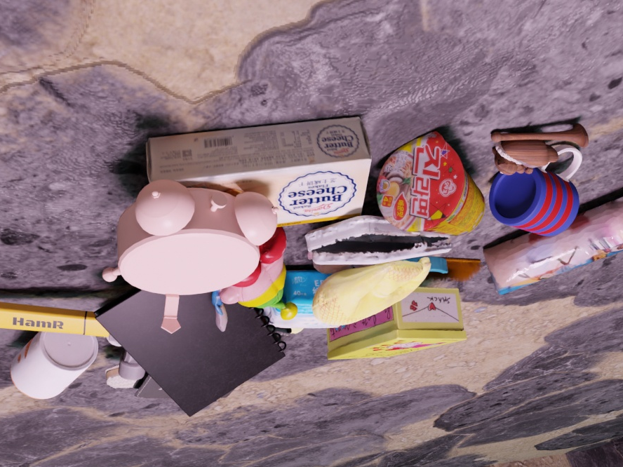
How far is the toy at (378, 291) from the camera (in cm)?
80.1
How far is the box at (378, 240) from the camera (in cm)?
76.4
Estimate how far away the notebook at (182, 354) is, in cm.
84.6
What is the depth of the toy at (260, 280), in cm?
78.1
